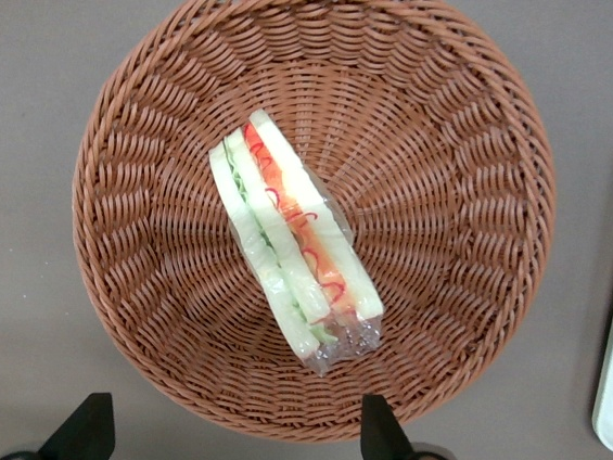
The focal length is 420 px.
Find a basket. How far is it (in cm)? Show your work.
Location: (442, 141)
Edge pixels: (74, 221), (553, 221)
Size in pixels = 553 - 74 = 479 px
Physical size: about 28.6 cm
Distance from the camera = focal length * physical size / size in pixels = 420 * 28.6 / 479 = 25.1 cm
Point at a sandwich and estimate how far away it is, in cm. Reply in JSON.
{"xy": [295, 281], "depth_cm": 19.9}
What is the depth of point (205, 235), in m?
0.298
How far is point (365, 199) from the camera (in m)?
0.285
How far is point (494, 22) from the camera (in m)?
0.267
